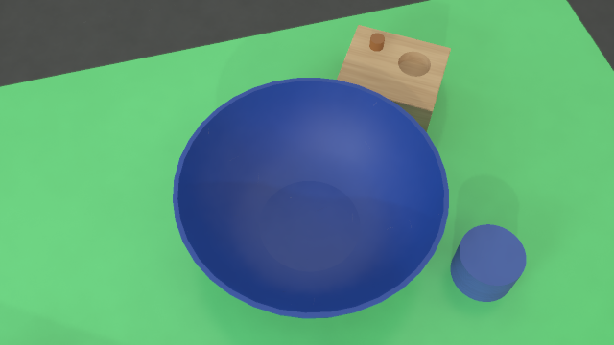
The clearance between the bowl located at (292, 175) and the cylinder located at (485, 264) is 2.3 centimetres.
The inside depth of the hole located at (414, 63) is 0.9 centimetres.
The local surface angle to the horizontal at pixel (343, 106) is 64°.
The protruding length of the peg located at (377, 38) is 0.8 centimetres.
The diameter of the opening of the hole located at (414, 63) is 2.3 centimetres.
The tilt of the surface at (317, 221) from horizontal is 0°.
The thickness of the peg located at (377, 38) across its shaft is 1.0 centimetres.
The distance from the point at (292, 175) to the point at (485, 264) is 14.2 centimetres.
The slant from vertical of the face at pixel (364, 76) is 90°.
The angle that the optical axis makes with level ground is 59°.
